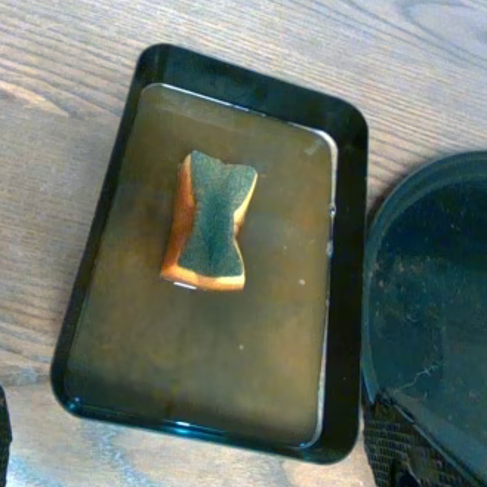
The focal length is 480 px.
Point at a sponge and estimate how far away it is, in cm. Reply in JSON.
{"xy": [203, 264], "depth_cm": 31.5}
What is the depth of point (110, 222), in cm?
34.0
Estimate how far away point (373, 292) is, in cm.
36.8
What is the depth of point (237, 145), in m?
0.390
